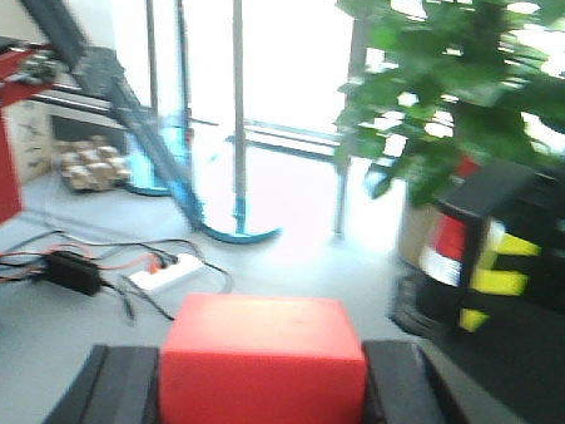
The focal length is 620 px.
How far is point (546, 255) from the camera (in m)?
1.08
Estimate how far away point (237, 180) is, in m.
2.06
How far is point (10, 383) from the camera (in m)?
1.50
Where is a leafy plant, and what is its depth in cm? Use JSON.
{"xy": [457, 88], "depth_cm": 139.0}
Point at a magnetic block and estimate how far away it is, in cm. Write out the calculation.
Location: (262, 379)
Edges: (160, 414), (359, 417)
Apparent size = √((359 - 160)² + (417 - 414)²) = 199 px
True size ≈ 3.1 cm
Depth = focal length · true size / apparent size = 620 · 3.1 / 199 = 9.7 cm
